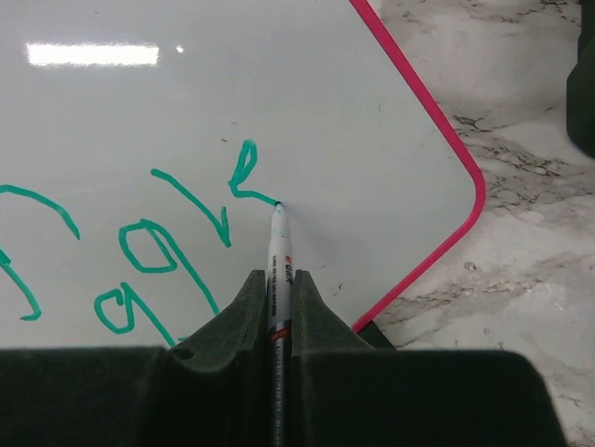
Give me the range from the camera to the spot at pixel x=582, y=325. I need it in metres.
0.219 m
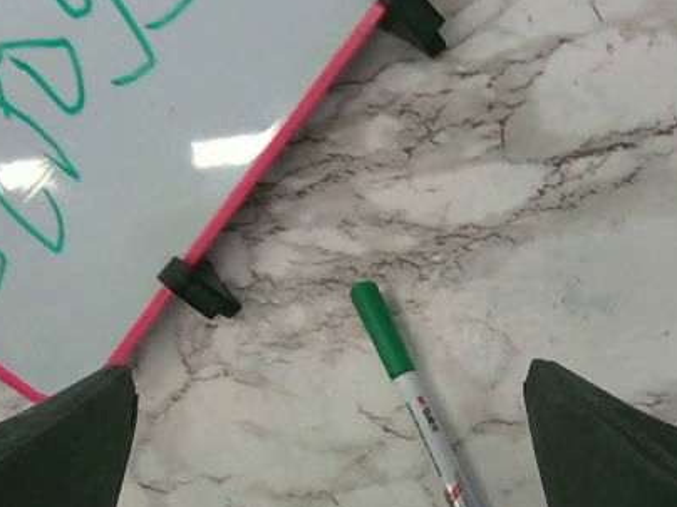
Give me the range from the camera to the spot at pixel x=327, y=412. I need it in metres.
0.282 m
